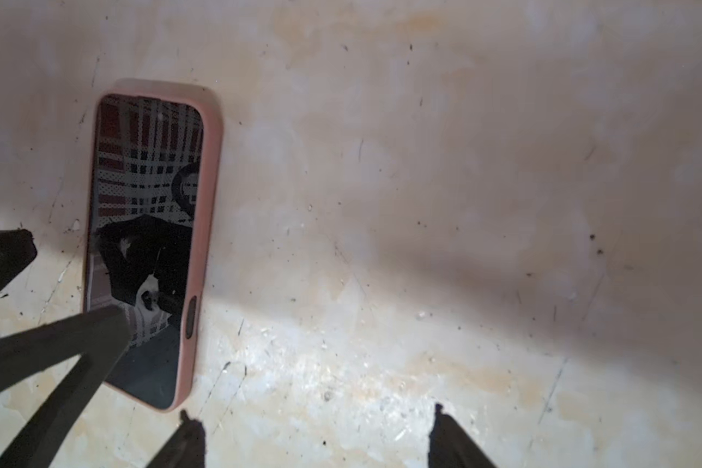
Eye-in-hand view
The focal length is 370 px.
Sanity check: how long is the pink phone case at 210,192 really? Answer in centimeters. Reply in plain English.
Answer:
Around 15.7cm, longest side.
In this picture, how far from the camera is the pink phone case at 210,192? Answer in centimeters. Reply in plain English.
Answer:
I'd estimate 17.9cm.
